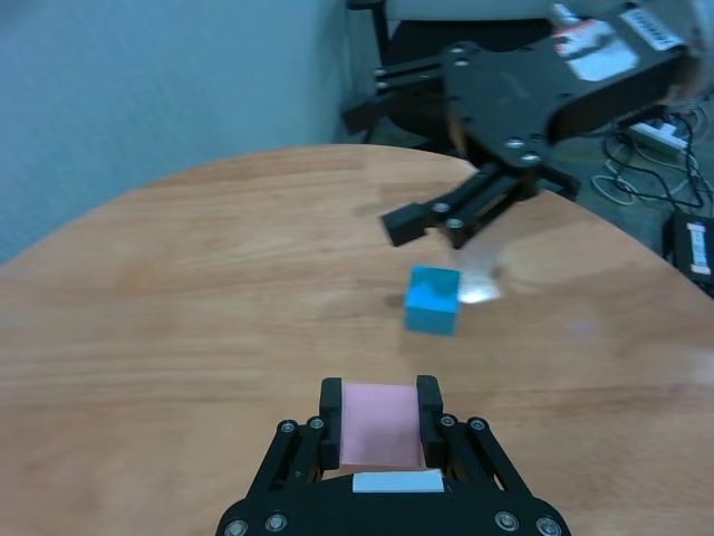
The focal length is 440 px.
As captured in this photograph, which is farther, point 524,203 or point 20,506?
point 524,203

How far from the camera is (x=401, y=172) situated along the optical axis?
1.188ft

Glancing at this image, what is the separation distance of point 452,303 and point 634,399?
11.3 centimetres

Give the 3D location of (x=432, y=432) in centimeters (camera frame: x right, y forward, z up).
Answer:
(2.7, 14.9, -5.5)

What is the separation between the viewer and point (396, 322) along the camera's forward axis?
11.19 inches

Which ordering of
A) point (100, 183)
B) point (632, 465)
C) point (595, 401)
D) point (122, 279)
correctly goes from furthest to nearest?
point (100, 183), point (122, 279), point (595, 401), point (632, 465)

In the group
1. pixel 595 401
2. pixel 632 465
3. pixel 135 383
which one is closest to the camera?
pixel 632 465

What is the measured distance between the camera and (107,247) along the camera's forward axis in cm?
35.0

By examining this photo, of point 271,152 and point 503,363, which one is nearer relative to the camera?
point 503,363

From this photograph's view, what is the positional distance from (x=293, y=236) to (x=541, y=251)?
17.9cm

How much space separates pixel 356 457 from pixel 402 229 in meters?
0.095

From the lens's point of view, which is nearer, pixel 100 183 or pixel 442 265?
pixel 442 265

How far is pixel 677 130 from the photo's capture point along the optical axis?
1342mm

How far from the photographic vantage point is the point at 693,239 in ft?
3.606

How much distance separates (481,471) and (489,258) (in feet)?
0.652

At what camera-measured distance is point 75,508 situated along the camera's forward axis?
239 millimetres

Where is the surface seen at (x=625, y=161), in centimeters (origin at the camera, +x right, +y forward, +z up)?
(86.5, 137.3, 35.2)

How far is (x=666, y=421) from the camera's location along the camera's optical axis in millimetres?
232

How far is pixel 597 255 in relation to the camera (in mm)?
297

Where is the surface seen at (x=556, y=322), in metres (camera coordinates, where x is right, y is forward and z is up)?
(0.127, 0.272, -0.031)

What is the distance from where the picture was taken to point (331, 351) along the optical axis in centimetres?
27.7

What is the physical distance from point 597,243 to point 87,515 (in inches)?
14.01

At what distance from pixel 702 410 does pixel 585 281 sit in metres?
0.093
